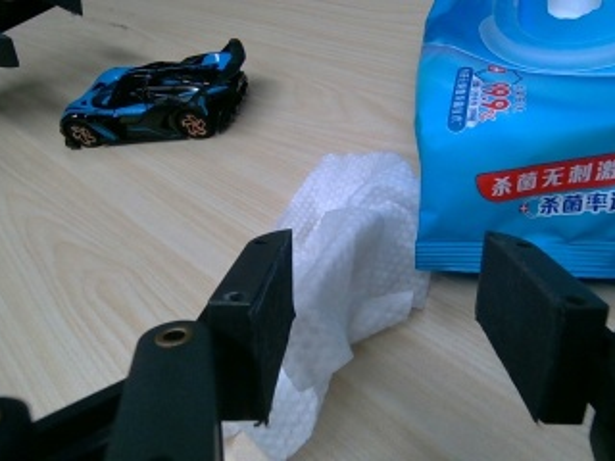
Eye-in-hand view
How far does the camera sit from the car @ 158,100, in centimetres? Roughly 27.0 cm.
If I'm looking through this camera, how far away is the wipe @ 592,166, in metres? It's about 0.136 m away.
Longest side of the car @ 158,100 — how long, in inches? It measures roughly 5.3 in.
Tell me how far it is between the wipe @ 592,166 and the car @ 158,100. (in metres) Roughly 0.251 m in a straight line.
